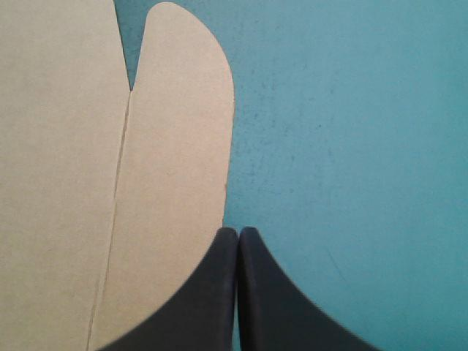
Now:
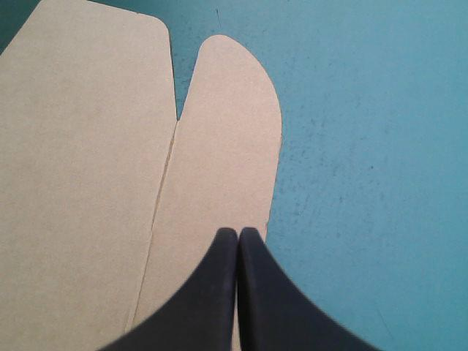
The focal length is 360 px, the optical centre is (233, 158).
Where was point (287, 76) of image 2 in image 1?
[236, 41]
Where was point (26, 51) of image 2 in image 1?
out of view
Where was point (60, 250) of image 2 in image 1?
[25, 225]
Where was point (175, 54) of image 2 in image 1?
[122, 23]
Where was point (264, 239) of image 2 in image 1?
[223, 200]
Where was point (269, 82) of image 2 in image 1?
[220, 49]
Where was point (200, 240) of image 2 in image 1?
[163, 206]
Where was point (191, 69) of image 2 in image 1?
[141, 38]
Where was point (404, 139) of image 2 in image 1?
[349, 97]
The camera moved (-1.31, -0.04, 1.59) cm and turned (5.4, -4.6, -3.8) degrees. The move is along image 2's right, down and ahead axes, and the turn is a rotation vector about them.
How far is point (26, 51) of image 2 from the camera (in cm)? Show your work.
In image 1: out of view, so can't triangulate
Depth ≈ 36.0 cm
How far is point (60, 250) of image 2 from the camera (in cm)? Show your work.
In image 1: (25, 225)
Lens distortion: small
Corrected for the turn = (25, 225) rotated by (-5.4, 4.6, 3.8) degrees = (53, 244)
Parallax in x = 53 - 60 = -7 px, too small to triangulate
Depth ≈ 31.4 cm
